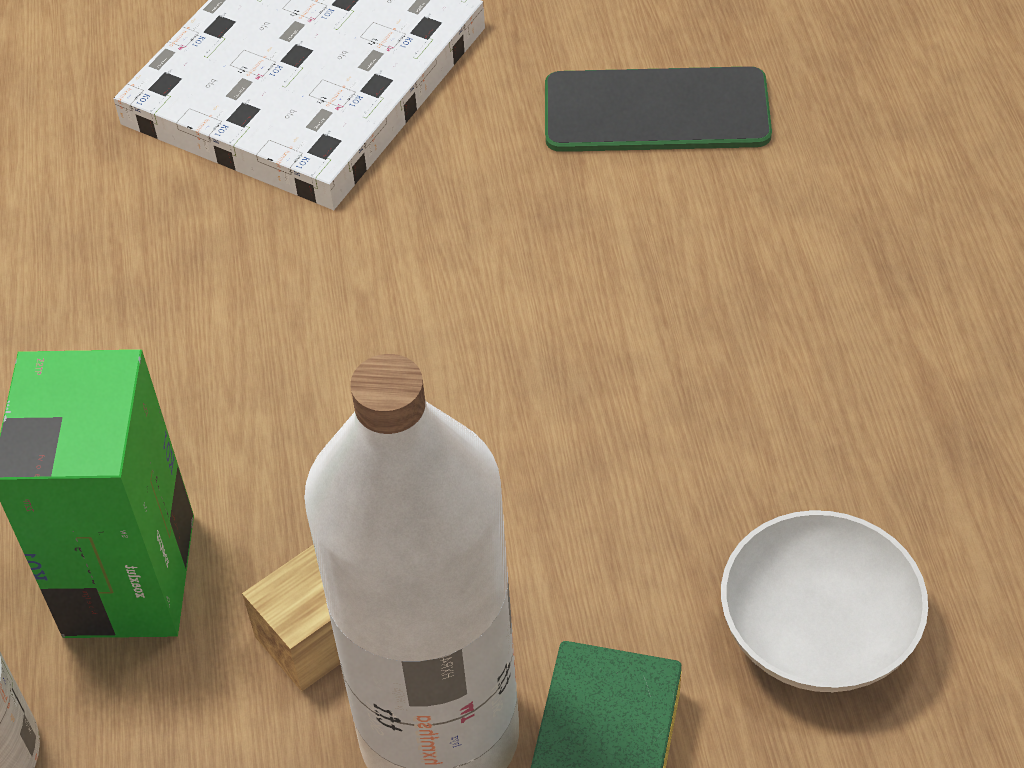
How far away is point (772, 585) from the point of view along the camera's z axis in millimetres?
1056

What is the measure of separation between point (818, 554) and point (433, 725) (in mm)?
267

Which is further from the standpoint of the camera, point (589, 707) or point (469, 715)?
point (589, 707)

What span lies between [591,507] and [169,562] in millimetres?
248

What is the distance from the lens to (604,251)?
1224 mm

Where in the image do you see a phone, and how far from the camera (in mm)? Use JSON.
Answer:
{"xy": [657, 109], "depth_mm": 1291}

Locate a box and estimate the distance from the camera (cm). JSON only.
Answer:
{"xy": [298, 84], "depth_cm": 129.4}

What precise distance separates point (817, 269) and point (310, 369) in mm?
334

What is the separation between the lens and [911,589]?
1.029 metres

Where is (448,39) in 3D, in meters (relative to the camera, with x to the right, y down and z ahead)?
(-0.045, -0.244, 1.316)

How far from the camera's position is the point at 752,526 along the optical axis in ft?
3.572

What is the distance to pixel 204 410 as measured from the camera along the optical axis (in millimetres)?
1156

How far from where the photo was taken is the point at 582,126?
1.284 meters

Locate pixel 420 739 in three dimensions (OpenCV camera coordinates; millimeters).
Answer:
(-46, 178, 929)

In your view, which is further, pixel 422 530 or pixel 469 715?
pixel 469 715

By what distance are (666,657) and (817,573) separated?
10.1 centimetres

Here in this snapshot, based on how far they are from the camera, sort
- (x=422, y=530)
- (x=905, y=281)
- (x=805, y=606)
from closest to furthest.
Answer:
1. (x=422, y=530)
2. (x=805, y=606)
3. (x=905, y=281)

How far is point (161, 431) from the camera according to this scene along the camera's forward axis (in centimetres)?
102.5

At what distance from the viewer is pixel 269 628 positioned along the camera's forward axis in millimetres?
1010
